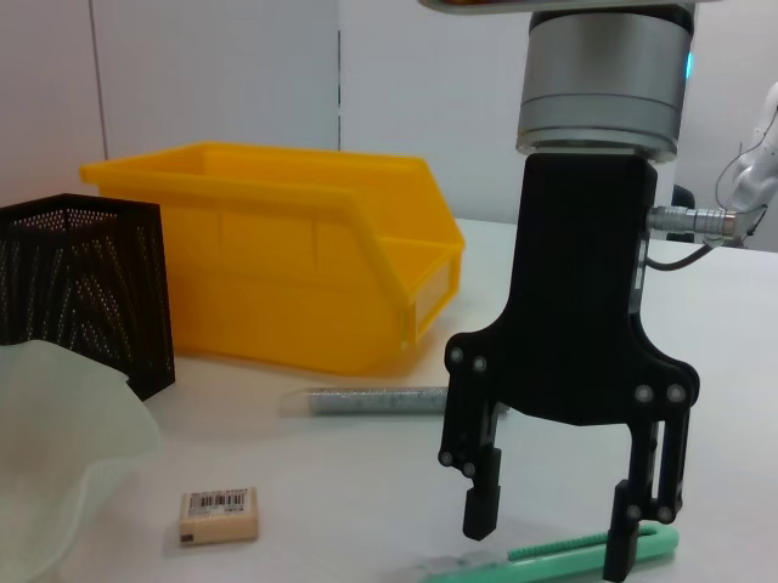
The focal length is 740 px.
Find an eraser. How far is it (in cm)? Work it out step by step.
Location: (219, 514)
Edges: (179, 520), (257, 513)
Span in pixels = sqrt((257 - 179)**2 + (520 - 513)**2) = 78 px
Physical span ~ 3.2 cm
Distance from the camera = focal length * physical span / span in pixels = 740 * 3.2 / 78 = 30.4 cm
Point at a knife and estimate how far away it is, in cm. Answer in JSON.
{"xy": [573, 559], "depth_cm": 29.4}
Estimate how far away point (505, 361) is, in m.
0.253
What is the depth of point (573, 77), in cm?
22.4
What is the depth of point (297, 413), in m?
0.416
